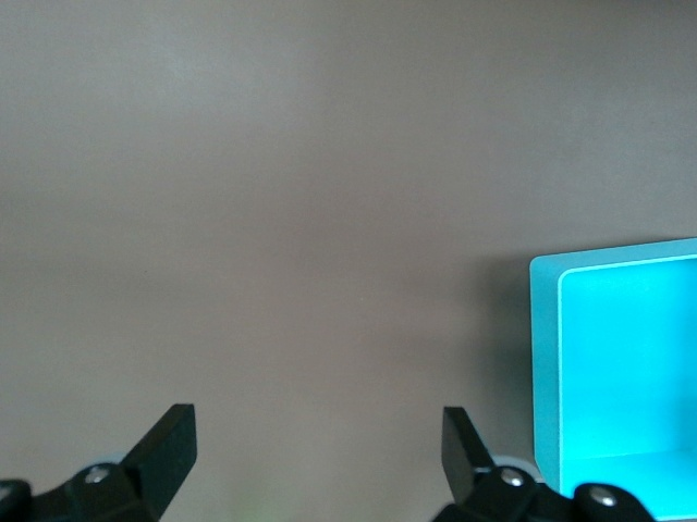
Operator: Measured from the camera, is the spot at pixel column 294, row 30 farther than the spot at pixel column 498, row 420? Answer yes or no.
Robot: no
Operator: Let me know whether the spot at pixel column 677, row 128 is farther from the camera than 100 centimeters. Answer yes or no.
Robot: no
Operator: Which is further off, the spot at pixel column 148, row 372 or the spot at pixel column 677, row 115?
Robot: the spot at pixel column 148, row 372
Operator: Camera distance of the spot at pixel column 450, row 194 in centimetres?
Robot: 50.6 centimeters
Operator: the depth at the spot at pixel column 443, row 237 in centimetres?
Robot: 51.9 centimeters
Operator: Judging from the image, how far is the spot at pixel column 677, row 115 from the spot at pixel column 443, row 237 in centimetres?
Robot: 30.0 centimeters
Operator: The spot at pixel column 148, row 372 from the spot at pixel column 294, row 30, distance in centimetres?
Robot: 47.2 centimeters
